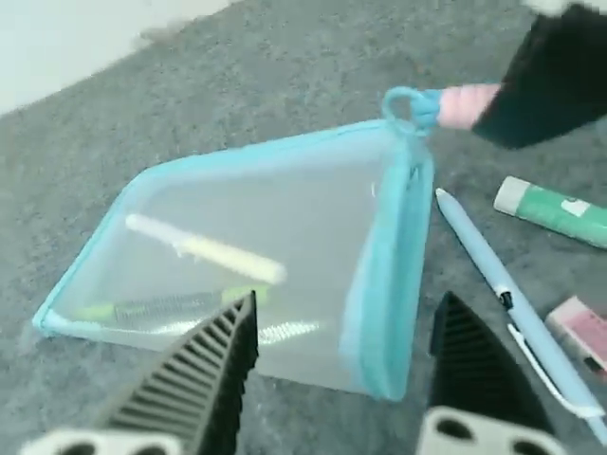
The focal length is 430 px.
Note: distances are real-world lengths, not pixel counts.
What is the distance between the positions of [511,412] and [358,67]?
0.851 ft

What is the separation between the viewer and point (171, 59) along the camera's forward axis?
1.089 feet

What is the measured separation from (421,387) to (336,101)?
6.99 inches

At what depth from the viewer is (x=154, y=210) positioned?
0.21 metres

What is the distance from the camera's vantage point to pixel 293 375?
18.5cm

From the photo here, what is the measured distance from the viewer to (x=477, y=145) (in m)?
0.24

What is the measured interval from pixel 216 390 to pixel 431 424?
3.4cm

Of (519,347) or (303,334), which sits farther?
(519,347)

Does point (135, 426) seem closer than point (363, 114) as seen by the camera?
Yes

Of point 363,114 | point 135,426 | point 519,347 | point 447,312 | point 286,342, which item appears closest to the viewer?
point 135,426

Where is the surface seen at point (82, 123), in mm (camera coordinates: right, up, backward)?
(-163, 79, -321)

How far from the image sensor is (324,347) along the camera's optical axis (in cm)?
15.7

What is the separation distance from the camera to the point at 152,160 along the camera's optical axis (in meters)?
0.29

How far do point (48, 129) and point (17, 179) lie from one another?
1.79 inches

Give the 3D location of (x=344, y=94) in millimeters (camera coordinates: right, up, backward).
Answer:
(28, 88, -277)

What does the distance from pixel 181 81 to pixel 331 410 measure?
249 mm

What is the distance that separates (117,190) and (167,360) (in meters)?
0.23

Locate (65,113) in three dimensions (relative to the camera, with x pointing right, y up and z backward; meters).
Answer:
(-0.181, 0.090, -0.331)

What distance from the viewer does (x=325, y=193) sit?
189 millimetres

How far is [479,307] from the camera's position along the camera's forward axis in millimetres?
200

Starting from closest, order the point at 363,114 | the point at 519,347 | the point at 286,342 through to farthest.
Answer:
1. the point at 286,342
2. the point at 519,347
3. the point at 363,114

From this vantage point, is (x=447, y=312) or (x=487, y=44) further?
(x=487, y=44)

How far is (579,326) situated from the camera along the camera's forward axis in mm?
184
